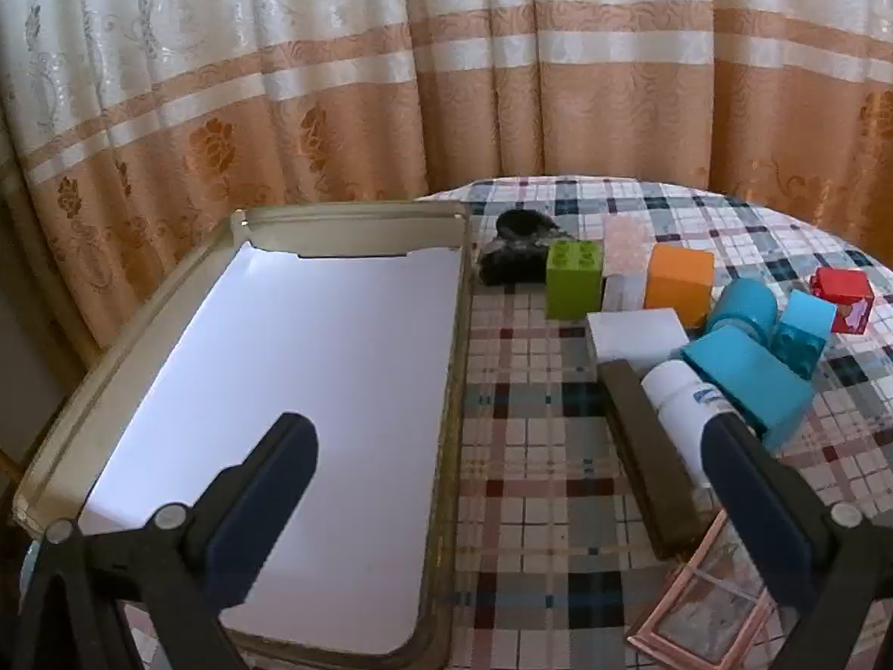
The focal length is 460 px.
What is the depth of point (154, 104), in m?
0.490
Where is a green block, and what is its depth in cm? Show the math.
Location: (574, 279)
Edges: (574, 239), (574, 320)
Span in the image = 320 − 239 = 81 px
Physical span ≈ 5.1 cm
Distance = focal length × physical span ÷ span in the image = 460 × 5.1 ÷ 81 = 29.0 cm
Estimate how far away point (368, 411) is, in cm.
22.0
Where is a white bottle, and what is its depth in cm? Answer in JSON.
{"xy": [681, 411], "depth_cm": 18.1}
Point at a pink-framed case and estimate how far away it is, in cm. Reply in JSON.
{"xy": [700, 616], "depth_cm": 13.1}
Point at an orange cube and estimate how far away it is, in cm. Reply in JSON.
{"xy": [678, 284], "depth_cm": 25.5}
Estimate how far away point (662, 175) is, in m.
0.473
